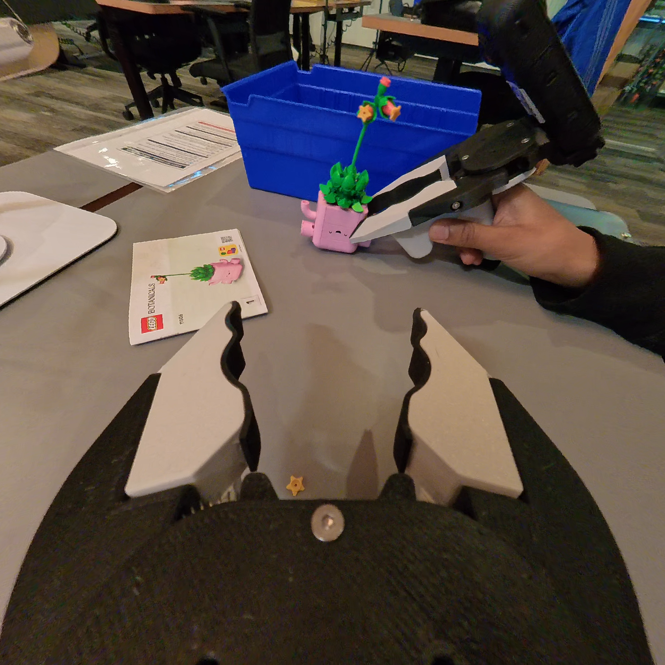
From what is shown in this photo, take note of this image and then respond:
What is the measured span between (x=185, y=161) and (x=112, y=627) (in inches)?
19.70

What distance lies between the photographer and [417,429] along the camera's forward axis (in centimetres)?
7.2

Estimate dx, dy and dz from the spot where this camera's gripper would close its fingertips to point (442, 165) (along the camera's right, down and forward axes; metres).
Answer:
(0.099, -0.137, 0.100)

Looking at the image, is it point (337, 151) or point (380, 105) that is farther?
point (337, 151)

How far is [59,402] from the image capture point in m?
0.18

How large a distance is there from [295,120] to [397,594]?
36.5 centimetres

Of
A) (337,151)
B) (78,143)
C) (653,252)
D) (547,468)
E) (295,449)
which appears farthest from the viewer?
(78,143)

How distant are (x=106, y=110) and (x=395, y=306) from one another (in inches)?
134.99

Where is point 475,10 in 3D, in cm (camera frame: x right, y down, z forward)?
(51.7, -116.7, 101.2)

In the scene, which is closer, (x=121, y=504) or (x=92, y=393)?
(x=121, y=504)

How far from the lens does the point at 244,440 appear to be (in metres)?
0.07

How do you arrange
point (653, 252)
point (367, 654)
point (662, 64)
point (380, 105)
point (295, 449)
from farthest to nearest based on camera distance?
point (662, 64) → point (653, 252) → point (380, 105) → point (295, 449) → point (367, 654)

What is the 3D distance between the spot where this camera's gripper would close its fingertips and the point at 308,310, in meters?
0.10

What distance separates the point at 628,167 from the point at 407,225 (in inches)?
149.70

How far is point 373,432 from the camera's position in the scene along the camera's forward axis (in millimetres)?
184

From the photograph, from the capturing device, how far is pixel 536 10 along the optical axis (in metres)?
0.15

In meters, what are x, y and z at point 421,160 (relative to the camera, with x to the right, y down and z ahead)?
(0.093, -0.180, 0.291)

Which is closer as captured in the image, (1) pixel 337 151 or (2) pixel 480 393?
(2) pixel 480 393

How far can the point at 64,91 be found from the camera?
258.2cm

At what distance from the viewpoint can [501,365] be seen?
22.7 centimetres

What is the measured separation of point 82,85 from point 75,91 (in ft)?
0.69

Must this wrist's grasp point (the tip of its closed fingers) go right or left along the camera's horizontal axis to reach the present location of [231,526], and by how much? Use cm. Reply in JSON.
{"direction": "left", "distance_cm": 1.8}

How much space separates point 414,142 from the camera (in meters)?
0.28

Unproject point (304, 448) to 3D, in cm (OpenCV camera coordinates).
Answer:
(-1.7, 7.2, 17.4)

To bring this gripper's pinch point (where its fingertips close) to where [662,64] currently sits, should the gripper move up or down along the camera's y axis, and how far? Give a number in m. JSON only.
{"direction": "up", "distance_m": 3.719}

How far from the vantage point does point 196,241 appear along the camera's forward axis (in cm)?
29.1

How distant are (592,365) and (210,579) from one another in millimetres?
304
